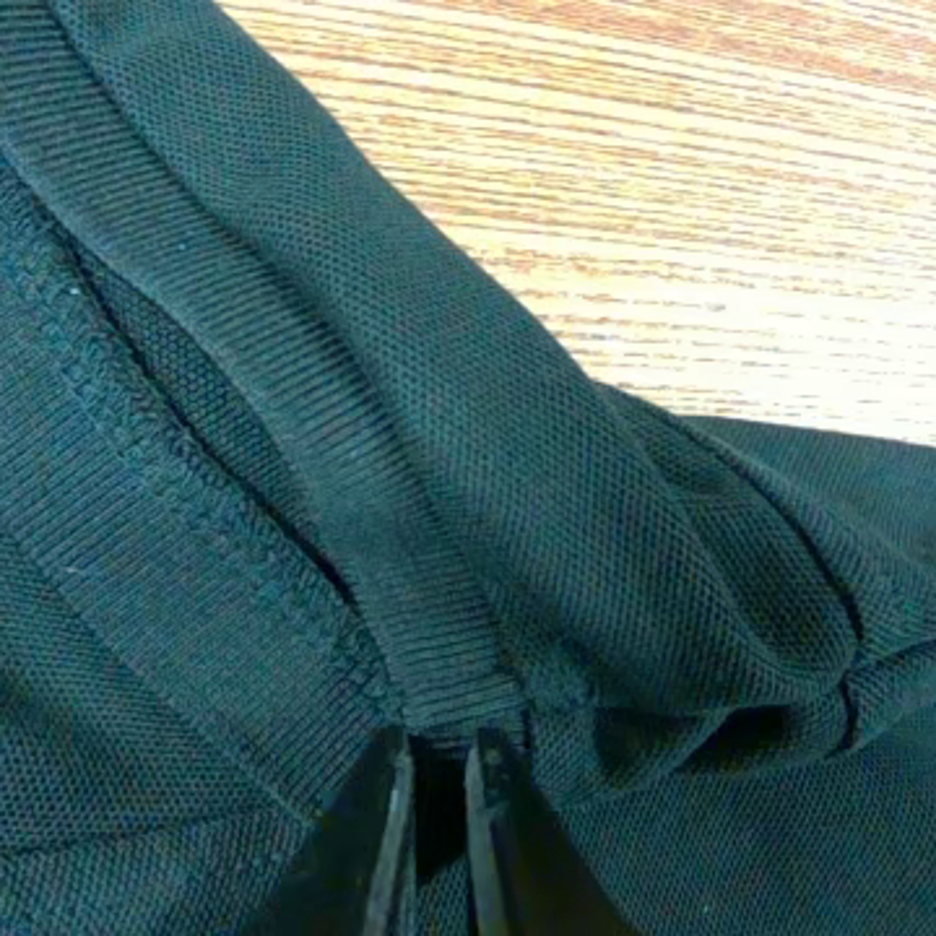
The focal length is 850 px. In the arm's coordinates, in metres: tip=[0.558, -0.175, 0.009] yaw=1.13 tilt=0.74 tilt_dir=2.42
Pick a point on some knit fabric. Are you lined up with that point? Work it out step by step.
Knit fabric: at (139, 492)
Going straight down, the gripper lands at: (433, 764)
Error right in the image ≈ -0.036 m
Error up in the image ≈ 0.032 m
Image right, in the arm's axes = (cos(yaw), sin(yaw)) = (cos(1.13), sin(1.13)) = (0.427, 0.904)
Image up, in the arm's axes = (-sin(yaw), cos(yaw)) = (-0.904, 0.427)
Move = error right × image right + error up × image up = -0.036 × (0.427, 0.904) + 0.032 × (-0.904, 0.427) = (-0.044, -0.019) m
New position = tip + move = (0.558, -0.175) + (-0.044, -0.019) = (0.514, -0.194) m
Distance to move = √((-0.044)² + (-0.019)²) = 0.048 m
Lined up (within 0.02 m)? 0.048 ≥ 0.02, so no
